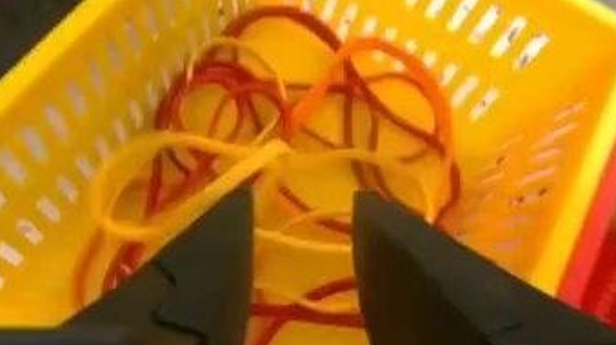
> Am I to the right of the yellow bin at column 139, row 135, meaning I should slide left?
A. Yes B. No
A
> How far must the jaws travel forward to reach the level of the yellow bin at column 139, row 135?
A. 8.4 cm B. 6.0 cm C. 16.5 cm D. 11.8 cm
B
